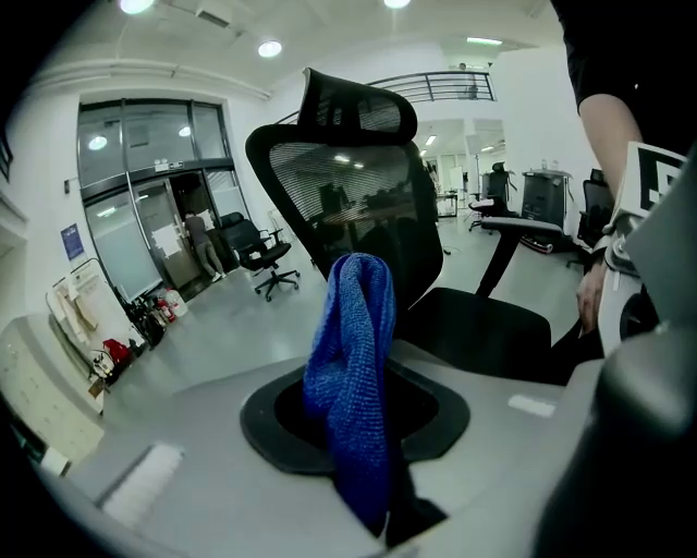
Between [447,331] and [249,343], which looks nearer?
[447,331]

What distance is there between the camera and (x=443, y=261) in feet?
6.00

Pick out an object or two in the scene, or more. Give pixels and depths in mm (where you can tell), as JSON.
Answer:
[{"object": "mesh backrest", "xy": [349, 180]}, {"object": "cloth", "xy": [355, 360]}, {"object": "seat", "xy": [479, 326], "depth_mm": 382}]

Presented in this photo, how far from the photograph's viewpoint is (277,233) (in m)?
2.06

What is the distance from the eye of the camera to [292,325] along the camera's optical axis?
1.40m

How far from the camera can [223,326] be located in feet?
5.13

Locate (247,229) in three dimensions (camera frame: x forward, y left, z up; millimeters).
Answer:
(1912, 1353, 589)

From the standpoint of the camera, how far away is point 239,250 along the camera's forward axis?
1.63 m

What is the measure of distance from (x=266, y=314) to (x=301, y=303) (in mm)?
407

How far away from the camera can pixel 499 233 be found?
2119mm

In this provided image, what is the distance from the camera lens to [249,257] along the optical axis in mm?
1733

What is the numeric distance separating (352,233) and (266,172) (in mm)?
189

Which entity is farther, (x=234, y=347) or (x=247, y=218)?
(x=247, y=218)

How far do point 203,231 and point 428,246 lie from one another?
4.04 metres

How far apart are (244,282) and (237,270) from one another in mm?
1030

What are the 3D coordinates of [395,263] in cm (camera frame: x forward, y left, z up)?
(39.2, -11.0, 2.7)

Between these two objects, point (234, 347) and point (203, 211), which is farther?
point (203, 211)

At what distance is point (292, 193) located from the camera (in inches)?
9.87
